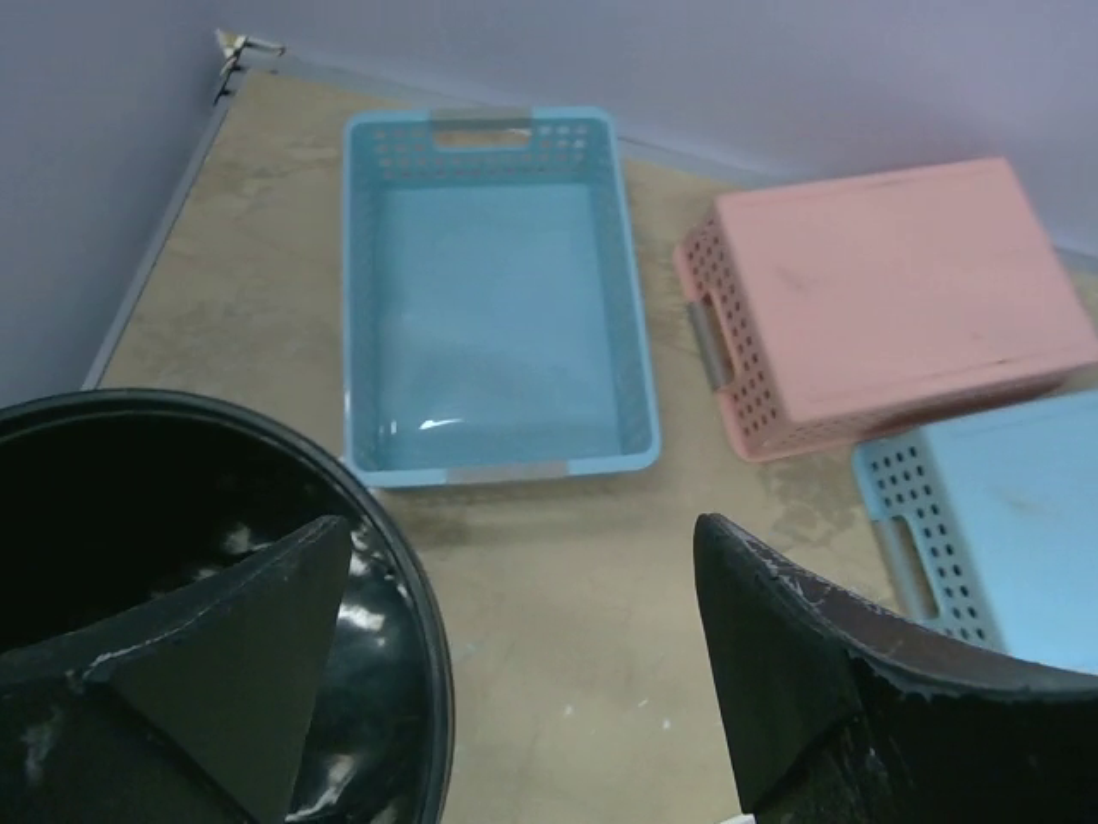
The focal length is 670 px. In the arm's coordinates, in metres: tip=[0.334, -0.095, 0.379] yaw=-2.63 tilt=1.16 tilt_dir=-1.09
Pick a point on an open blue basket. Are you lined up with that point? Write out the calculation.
Open blue basket: at (500, 292)
Spot straight below the gripper: (502, 612)
Error right in the image ~ -0.009 m
Error up in the image ~ 0.260 m
Image right, in the arm's axes = (cos(yaw), sin(yaw)) = (cos(-2.63), sin(-2.63)) = (-0.872, -0.490)
Image up, in the arm's axes = (-sin(yaw), cos(yaw)) = (0.490, -0.872)
Move = error right * image right + error up * image up = -0.009 * (-0.872, -0.490) + 0.260 * (0.490, -0.872) = (0.135, -0.222) m
Goal = tip + move = (0.334, -0.095) + (0.135, -0.222) = (0.469, -0.317) m
Distance to move = sqrt(0.135**2 + (-0.222)**2) = 0.260 m
Lined up (within 0.02 m)? 0.260 >= 0.02, so no
